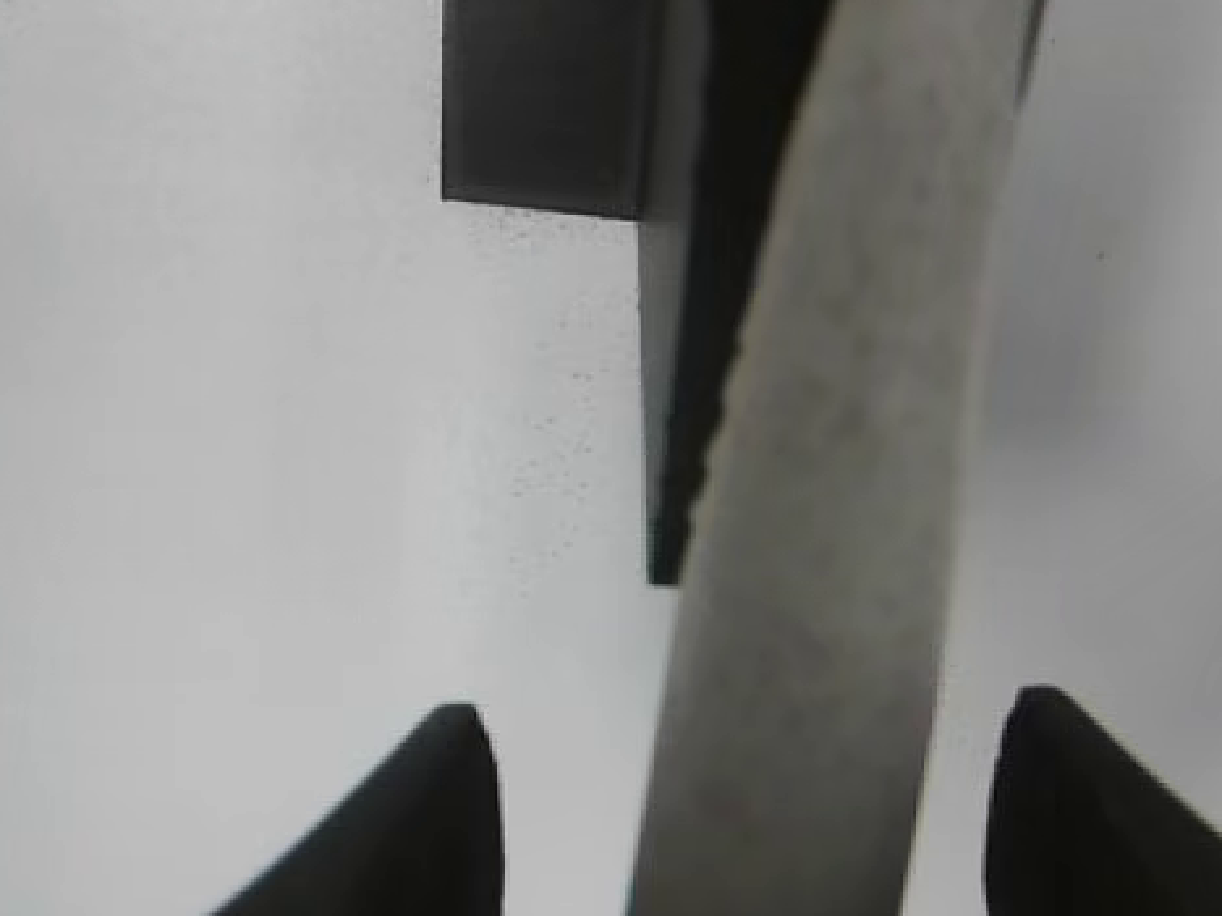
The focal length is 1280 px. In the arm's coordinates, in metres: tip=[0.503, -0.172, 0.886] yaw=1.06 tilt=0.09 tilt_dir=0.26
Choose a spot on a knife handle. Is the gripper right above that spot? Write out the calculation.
Knife handle: at (828, 477)
Spot straight below the gripper: (754, 801)
Error right in the picture ~ 0.002 m
Error up in the picture ~ 0.048 m
Picture right, in the arm's axes = (cos(yaw), sin(yaw)) = (cos(1.06), sin(1.06)) = (0.489, 0.872)
Picture up, in the arm's axes = (-sin(yaw), cos(yaw)) = (-0.872, 0.489)
Move = error right * picture right + error up * picture up = 0.002 * (0.489, 0.872) + 0.048 * (-0.872, 0.489) = (-0.041, 0.025) m
Target = tip + move = (0.503, -0.172) + (-0.041, 0.025) = (0.462, -0.147) m
Length of the move = sqrt((-0.041)**2 + 0.025**2) = 0.048 m
Lined up (within 0.02 m)? 0.048 >= 0.02, so no
